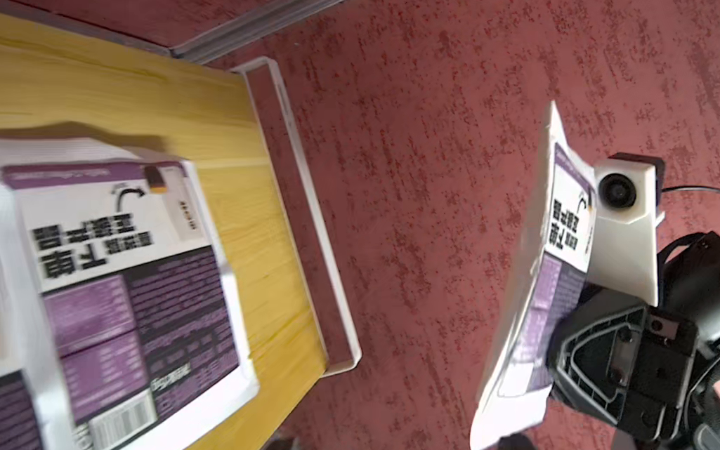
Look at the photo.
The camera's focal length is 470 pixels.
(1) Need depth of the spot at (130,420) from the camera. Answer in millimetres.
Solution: 176 millimetres
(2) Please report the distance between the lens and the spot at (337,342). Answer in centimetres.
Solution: 33.5 centimetres
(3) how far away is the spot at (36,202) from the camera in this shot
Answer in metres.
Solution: 0.165 metres
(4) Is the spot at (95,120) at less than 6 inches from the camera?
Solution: No
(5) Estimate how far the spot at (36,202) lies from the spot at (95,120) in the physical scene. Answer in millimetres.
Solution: 54 millimetres
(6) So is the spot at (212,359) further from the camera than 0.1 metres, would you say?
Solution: Yes
